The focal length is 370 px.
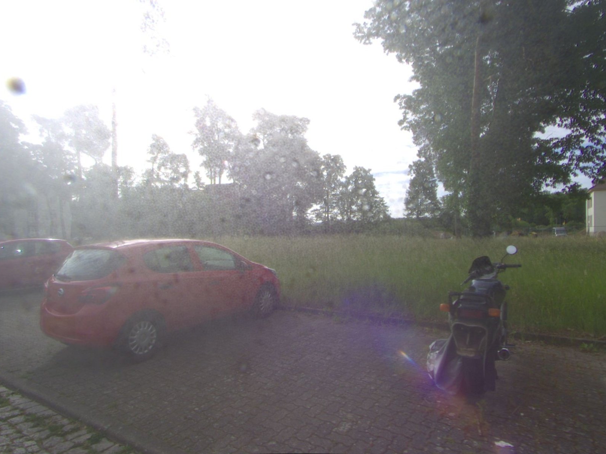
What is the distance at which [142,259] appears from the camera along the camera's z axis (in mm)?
4795

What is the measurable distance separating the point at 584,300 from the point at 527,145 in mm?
15771

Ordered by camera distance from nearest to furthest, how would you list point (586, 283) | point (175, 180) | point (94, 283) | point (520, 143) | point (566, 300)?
point (94, 283)
point (566, 300)
point (586, 283)
point (520, 143)
point (175, 180)

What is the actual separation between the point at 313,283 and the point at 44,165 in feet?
261

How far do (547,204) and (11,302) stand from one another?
83.7 feet

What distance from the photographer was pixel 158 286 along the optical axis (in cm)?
479

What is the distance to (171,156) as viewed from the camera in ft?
247

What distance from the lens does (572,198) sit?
24827 millimetres

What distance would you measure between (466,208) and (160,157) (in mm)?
66618

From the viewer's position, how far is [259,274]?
21.6ft

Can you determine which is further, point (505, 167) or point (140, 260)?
point (505, 167)

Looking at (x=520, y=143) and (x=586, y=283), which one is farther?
(x=520, y=143)

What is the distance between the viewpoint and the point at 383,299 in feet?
22.2

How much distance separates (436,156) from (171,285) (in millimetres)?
46288

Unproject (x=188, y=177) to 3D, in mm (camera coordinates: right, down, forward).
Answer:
(-22284, -9238, 72104)

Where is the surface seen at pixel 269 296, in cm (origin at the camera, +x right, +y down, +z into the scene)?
(-61, 123, 679)

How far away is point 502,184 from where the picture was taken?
715 inches

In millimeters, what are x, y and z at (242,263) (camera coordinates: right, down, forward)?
(-1016, 595, 6194)

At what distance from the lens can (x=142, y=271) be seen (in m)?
4.71

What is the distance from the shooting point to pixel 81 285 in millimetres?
4408

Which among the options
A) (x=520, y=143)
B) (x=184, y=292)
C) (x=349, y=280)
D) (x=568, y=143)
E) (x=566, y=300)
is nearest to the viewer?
(x=184, y=292)

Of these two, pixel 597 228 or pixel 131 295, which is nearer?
pixel 131 295

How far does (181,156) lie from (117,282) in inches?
3028
